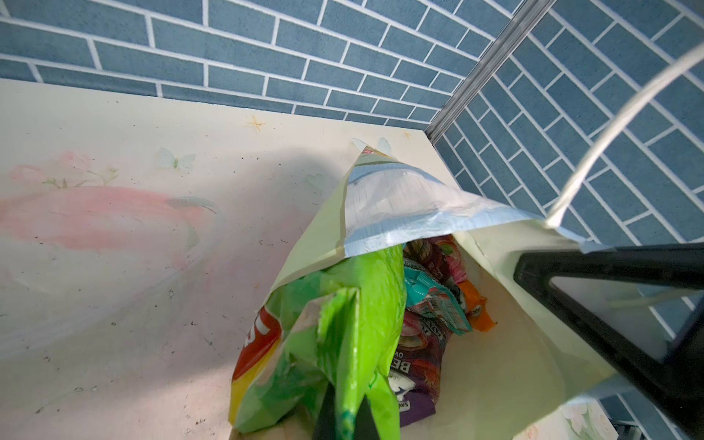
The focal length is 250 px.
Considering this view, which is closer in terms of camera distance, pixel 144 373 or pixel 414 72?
pixel 144 373

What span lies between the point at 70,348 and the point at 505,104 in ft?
2.613

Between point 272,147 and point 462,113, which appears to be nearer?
point 272,147

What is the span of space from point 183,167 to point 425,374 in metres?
0.359

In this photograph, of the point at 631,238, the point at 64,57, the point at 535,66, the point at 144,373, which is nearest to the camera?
the point at 144,373

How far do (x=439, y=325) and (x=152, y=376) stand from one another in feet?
0.870

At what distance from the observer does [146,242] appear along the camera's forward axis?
0.263 metres

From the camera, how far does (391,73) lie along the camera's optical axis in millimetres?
496

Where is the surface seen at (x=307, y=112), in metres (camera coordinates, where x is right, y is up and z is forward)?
(-0.071, 0.238, 0.489)

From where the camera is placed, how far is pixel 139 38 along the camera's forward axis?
1.006 ft

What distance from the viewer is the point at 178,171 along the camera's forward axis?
0.316 m

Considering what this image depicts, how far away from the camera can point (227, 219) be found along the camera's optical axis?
31.4 cm

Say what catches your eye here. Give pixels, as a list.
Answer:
- teal packet [426, 293]
- bright green chip bag [362, 305]

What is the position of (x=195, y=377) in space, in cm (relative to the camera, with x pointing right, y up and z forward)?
(-13.6, -11.8, 22.8)

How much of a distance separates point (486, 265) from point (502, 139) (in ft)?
1.939

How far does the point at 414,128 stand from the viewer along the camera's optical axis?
2.208 ft

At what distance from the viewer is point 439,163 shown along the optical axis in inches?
24.35

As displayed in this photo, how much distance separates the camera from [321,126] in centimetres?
48.0
